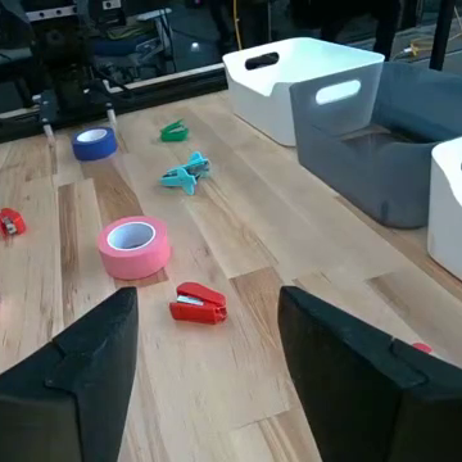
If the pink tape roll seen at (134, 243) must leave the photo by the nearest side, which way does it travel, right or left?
left
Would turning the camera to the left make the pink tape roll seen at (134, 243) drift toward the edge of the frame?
no
